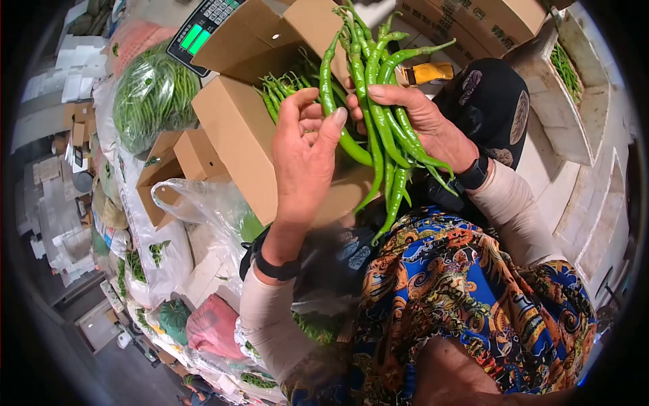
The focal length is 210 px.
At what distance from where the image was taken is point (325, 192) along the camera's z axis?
0.205 m

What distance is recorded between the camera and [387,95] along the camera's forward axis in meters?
0.185

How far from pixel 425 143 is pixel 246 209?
0.380 m

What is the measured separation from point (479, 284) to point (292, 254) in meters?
0.226

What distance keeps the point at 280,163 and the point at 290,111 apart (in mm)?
54

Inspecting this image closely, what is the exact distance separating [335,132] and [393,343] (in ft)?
0.786

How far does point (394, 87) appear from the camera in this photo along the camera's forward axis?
18.4 cm

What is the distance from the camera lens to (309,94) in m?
0.212

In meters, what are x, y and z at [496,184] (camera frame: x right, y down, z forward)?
(0.235, -0.010, 0.214)

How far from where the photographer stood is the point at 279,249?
21.5cm

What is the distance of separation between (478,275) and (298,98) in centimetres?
29.1

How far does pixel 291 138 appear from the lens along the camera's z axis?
19.3 centimetres

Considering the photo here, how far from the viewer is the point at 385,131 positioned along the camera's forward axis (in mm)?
199

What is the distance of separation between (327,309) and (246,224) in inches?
21.46

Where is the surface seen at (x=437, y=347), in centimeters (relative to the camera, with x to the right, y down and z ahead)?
(11.2, 15.5, 14.0)

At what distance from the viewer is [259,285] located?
23.4 cm

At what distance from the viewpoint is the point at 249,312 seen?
0.245 meters

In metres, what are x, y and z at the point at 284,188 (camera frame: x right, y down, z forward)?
(-0.040, -0.003, 0.200)
